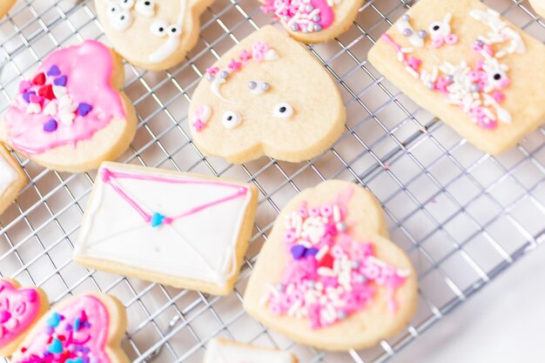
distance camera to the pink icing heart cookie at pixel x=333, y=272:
44.6 centimetres
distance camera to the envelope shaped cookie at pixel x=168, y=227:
47.8 centimetres
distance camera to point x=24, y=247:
51.6 centimetres
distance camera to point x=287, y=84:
48.8 centimetres
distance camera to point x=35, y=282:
50.7 centimetres
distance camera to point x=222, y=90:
49.6 centimetres
